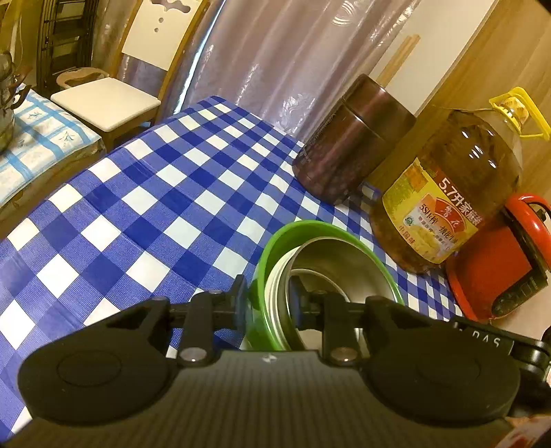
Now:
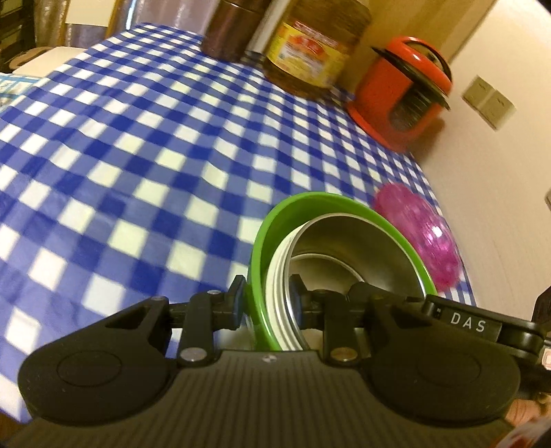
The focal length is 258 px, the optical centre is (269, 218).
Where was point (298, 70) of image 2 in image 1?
[424, 246]
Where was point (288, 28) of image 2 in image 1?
[428, 180]
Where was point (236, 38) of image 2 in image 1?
[351, 173]
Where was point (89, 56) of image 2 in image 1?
[117, 169]
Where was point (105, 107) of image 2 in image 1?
hidden
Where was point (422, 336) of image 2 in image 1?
on the gripper
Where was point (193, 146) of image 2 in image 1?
out of view
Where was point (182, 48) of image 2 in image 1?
[270, 169]
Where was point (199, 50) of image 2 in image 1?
[291, 173]
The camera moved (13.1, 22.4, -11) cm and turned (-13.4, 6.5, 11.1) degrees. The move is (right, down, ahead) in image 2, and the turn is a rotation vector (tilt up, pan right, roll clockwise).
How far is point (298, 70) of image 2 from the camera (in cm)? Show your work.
Same point in image 1: (424, 246)
Lens distortion: too large to triangulate
Depth by eye ~ 46.7 cm
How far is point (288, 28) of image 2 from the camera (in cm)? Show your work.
Same point in image 1: (428, 180)
Lens distortion: too large to triangulate
Depth by eye ~ 42.0 cm
